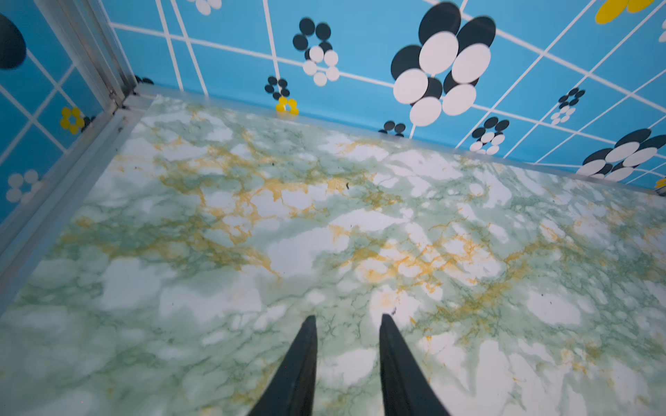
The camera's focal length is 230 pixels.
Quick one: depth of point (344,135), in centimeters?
38.1

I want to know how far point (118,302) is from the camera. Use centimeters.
19.5

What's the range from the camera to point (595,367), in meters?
0.275

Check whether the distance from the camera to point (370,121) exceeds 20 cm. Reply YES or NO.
YES

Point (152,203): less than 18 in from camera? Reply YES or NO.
YES

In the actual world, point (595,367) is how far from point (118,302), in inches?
19.8

